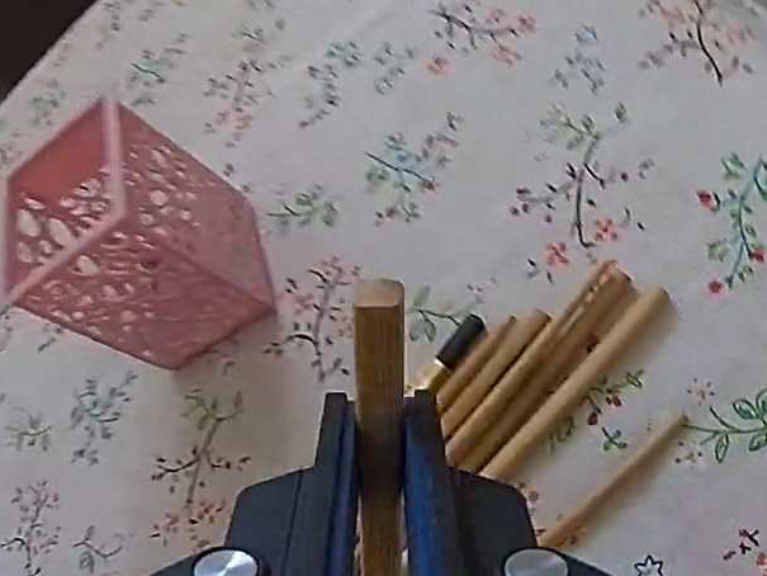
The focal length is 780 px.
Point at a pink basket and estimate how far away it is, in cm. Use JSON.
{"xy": [129, 254], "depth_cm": 29.0}
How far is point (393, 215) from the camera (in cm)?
33.8
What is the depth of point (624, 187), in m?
0.289
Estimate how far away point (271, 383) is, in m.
0.331
